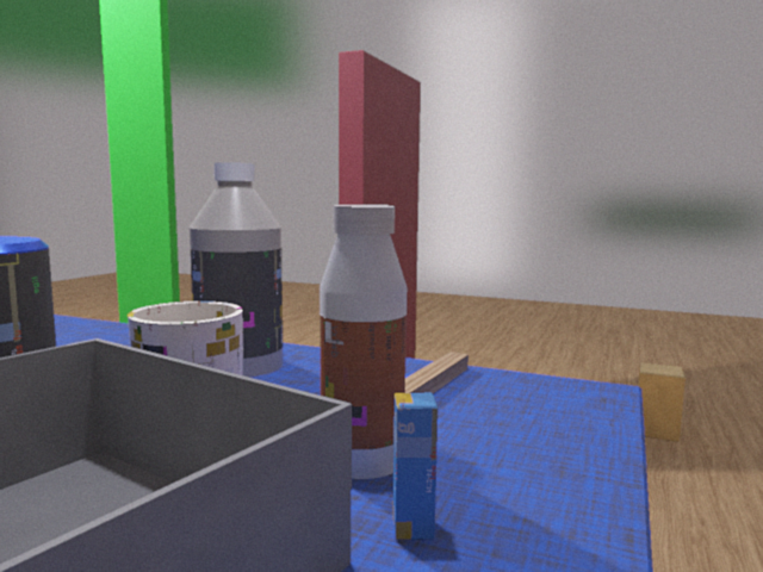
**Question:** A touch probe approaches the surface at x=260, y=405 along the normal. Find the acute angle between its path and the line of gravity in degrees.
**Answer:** Around 90°.

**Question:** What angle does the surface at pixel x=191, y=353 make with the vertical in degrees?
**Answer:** Around 0°.

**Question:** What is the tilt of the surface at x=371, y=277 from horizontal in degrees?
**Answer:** Around 71°.

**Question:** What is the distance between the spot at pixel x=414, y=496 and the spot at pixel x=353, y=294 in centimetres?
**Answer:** Around 9.3 centimeters.

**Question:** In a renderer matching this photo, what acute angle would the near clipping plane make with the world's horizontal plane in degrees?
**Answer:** Around 81°.

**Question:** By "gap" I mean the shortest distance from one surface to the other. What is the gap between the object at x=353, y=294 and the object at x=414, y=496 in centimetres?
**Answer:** Around 3.7 centimeters.

